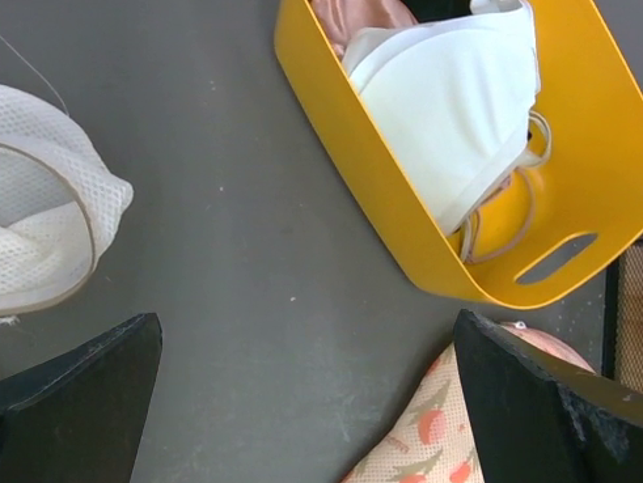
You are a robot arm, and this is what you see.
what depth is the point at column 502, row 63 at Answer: About 35.5 centimetres
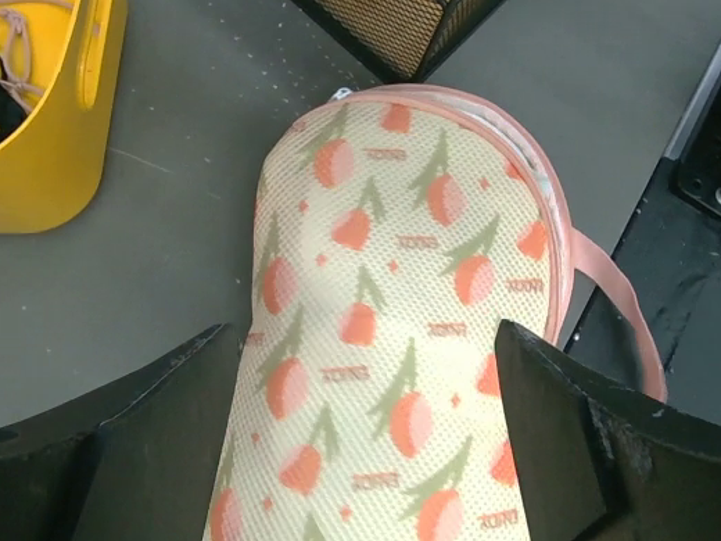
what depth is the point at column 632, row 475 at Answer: About 7.2 centimetres
